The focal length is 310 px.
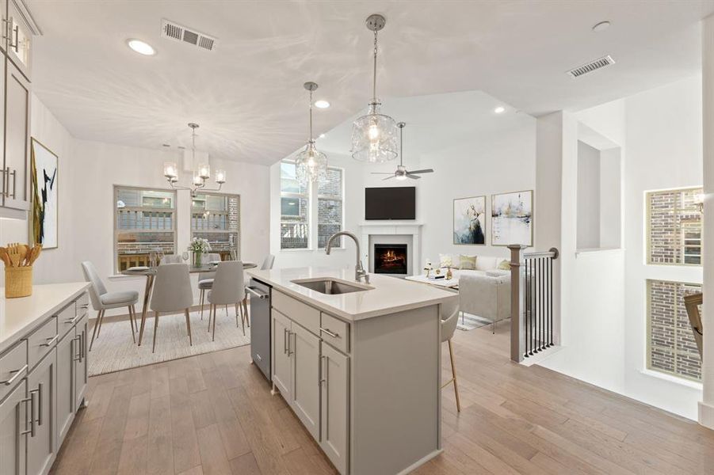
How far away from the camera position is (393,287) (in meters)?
2.04

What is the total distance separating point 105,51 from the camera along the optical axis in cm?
227

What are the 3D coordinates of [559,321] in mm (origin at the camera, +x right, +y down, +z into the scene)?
(2367, 988, 3604)

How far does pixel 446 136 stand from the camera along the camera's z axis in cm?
634

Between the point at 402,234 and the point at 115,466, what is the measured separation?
22.7 feet

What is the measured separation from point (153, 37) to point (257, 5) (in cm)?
86

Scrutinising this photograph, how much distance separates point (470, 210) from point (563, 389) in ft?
15.7

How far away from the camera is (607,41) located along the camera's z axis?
222cm

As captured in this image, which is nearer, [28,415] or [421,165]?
[28,415]

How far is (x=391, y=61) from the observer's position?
240 cm

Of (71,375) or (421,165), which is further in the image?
(421,165)

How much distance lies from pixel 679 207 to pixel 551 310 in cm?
311

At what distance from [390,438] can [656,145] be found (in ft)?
20.1

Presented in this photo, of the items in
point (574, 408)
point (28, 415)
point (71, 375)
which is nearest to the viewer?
point (28, 415)

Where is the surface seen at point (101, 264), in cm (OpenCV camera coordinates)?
(-387, 41, 466)

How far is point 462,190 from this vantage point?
7031mm

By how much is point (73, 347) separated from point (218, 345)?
171 cm

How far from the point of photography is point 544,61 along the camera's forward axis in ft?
8.16

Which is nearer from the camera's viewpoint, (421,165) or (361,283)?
(361,283)

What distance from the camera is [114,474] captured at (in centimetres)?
162

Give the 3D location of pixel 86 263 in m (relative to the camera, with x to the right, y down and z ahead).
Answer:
(-3.03, 0.29, 3.45)

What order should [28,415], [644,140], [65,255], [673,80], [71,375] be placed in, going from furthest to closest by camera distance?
[644,140] → [65,255] → [673,80] → [71,375] → [28,415]

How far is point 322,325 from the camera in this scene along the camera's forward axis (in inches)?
65.2
